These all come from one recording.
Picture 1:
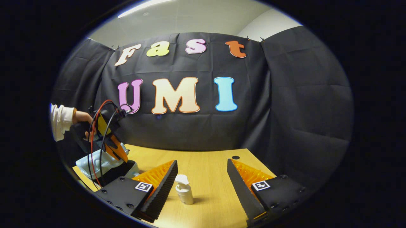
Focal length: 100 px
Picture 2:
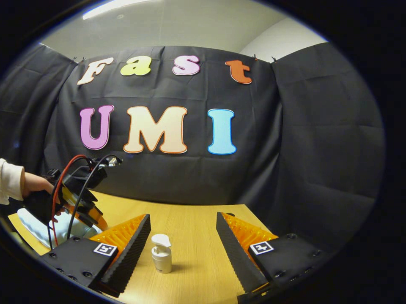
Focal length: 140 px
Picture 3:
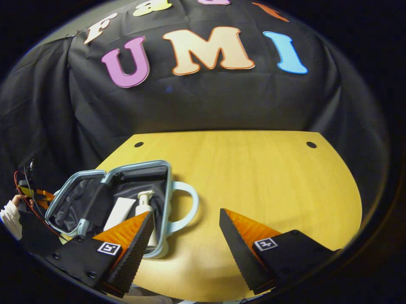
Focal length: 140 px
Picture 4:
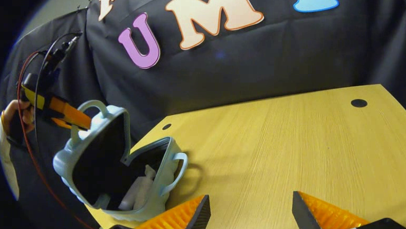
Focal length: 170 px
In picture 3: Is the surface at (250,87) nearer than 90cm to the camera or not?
Yes.
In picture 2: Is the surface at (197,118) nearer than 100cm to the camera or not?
Yes.
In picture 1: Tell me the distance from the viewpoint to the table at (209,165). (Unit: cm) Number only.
55.1
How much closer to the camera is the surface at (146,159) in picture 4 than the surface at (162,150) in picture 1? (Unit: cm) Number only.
15.1
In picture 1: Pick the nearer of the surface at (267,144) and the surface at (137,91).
surface at (137,91)
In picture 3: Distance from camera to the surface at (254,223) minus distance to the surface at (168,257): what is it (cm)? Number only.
-9.8
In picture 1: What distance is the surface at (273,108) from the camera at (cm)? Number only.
75.6
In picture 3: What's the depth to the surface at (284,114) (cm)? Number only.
56.1
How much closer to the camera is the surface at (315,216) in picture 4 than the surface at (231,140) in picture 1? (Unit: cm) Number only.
69.6
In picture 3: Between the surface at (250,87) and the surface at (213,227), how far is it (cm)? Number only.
61.0
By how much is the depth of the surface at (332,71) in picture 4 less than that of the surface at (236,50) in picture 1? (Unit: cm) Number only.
28.0
